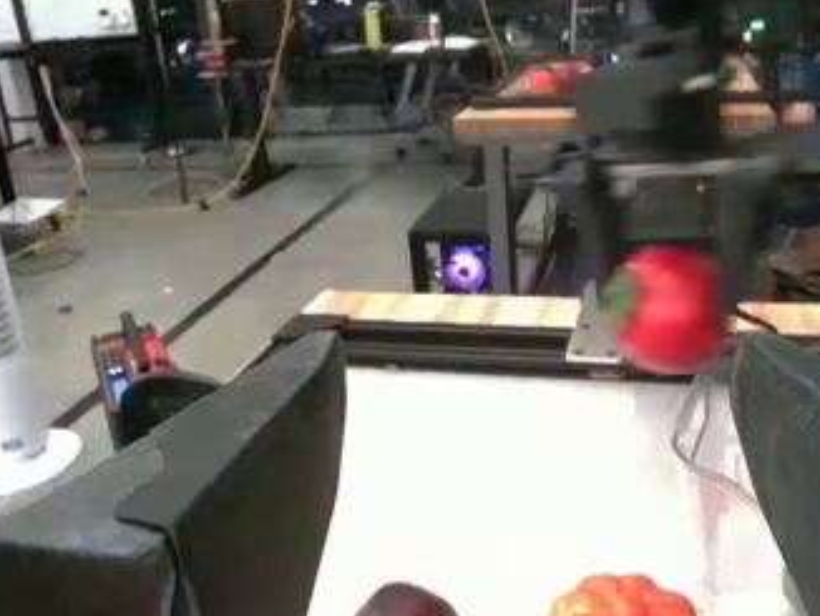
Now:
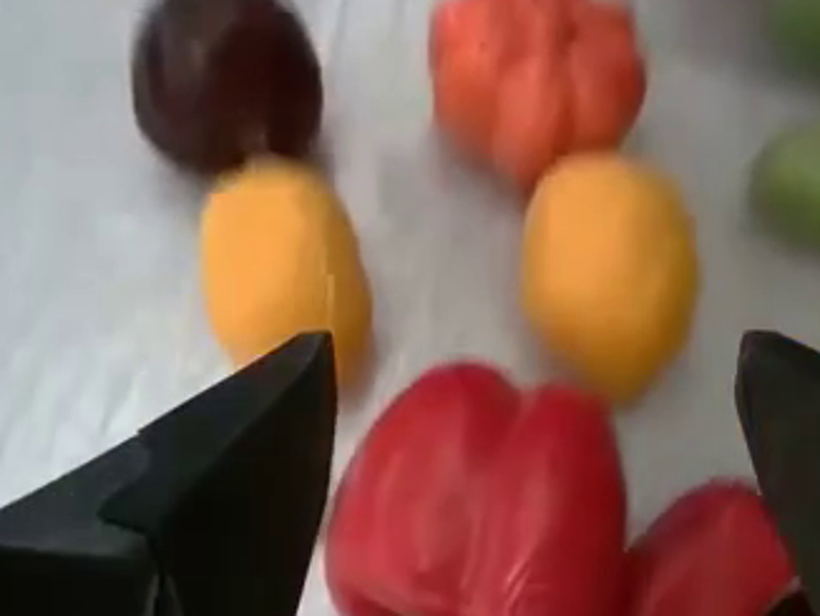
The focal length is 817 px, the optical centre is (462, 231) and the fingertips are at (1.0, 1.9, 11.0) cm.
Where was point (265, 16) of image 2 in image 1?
[438, 611]
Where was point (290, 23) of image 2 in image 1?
[451, 614]
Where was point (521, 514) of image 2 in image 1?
out of view
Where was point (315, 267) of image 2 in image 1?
out of view
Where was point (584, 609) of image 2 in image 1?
out of view
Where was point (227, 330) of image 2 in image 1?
out of view
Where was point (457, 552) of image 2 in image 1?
out of view
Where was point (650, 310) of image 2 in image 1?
out of view
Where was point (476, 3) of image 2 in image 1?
[579, 596]
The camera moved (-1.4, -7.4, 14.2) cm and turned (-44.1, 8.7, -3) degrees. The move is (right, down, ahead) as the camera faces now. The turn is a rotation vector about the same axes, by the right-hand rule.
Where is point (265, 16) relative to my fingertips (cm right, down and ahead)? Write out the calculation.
Match in image 1: (438, 611)
Lens distortion: small
Corrected for the turn = (438, 611) rotated by (44.1, -8.7, 3) degrees = (307, -58)
Disparity in y = -58 − 16 = -74 px
Pixels from centre = -58 − 231 = -289 px
Depth = (focal length × move down − pixels from centre × move ahead) / disparity = (817 × (-7.4) − (-289) × 14.2) / (-74) = (-6045.8 − (-4103.8)) / (-74) = -1942 / (-74) = 26.2 cm
Right of the camera = (x − centre x) × depth / focal length = (265 − 462) × 26.2 / 817 = -6.3 cm
Down from the camera = (y − centre y) × depth / focal length = (16 − 231) × 26.2 / 817 = -6.9 cm
Offset = (right, down, depth) − fingertips = (-6.3, -6.9, 26.2) − (1.0, 1.9, 11.0) = (-7.3, -8.8, 15.2) cm
Between the fingers? no
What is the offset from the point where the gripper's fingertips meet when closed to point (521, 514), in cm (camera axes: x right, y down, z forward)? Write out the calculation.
Match in image 1: out of view, so can't triangulate
Estimated depth ≈ 19.0 cm
Right of the camera = (x − centre x) × depth / focal length = (521 − 462) × 19.0 / 817 = 1.4 cm
Down from the camera = (y − centre y) × depth / focal length = (514 − 231) × 19.0 / 817 = 6.6 cm
Offset = (right, down, depth) − fingertips = (1.4, 6.6, 19.0) − (1.0, 1.9, 11.0) = (0.4, 4.7, 8.0) cm
Between the fingers? no
